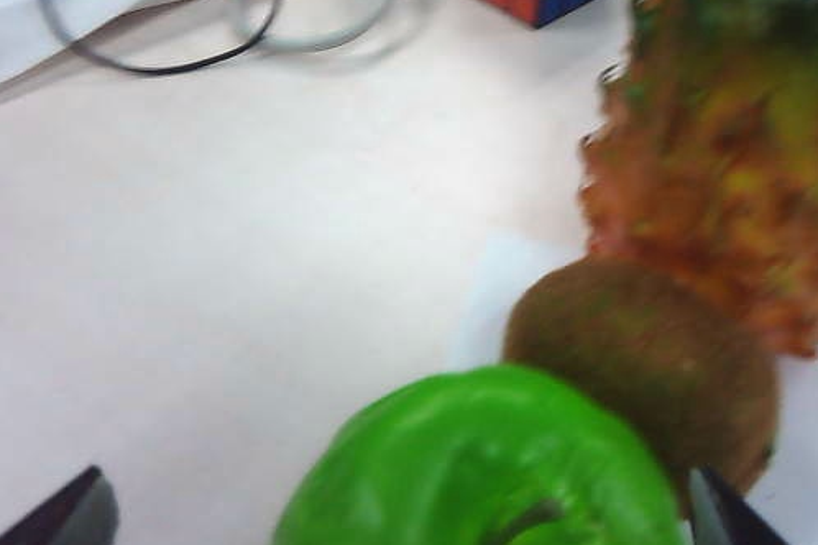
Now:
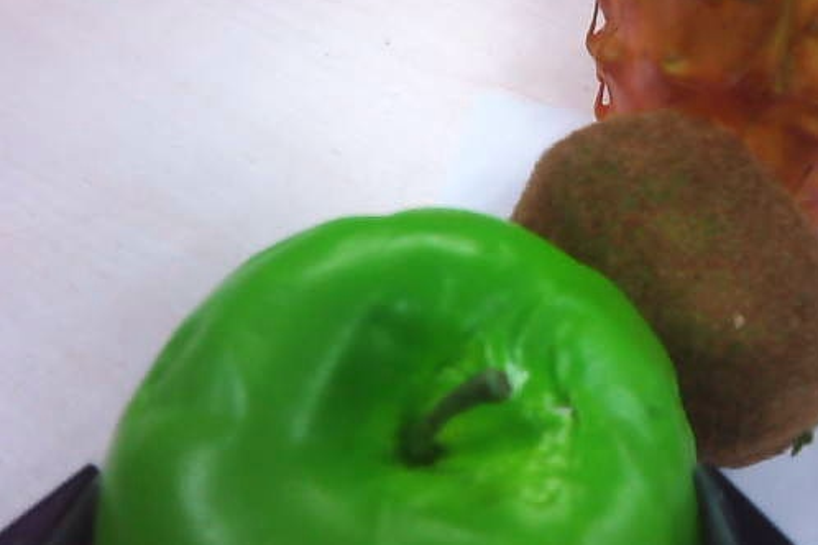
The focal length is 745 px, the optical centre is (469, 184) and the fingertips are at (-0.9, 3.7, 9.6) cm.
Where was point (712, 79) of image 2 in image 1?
[669, 239]
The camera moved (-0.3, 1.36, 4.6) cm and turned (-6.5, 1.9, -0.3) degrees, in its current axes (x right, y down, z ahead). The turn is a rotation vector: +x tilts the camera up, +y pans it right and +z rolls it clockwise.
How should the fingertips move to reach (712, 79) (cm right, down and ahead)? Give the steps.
Match in image 1: (669, 239)
Lens distortion: small
With the camera's turn undone = (669, 239) rotated by (6.5, -1.9, 0.3) degrees = (642, 155)
Parallax in y = 155 - 79 = 76 px
Pixels from centre = 155 - 184 = -29 px
Depth = (focal length * move down - pixels from centre * move ahead) / parallax = (745 * 1.36 - (-29) * 4.6) / 76 = (1013.2 - (-133.4)) / 76 = 1146.6 / 76 = 15.1 cm
Right of the camera = (x - centre x) * depth / focal length = (712 - 469) * 15.1 / 745 = 4.9 cm
Down from the camera = (y - centre y) * depth / focal length = (79 - 184) * 15.1 / 745 = -2.1 cm
From the fingertips = (right, down, depth) - fingertips = (4.9, -2.1, 15.1) - (-0.9, 3.7, 9.6) = (5.8, -5.8, 5.5) cm
If I closed now, would that point be between the fingertips? no
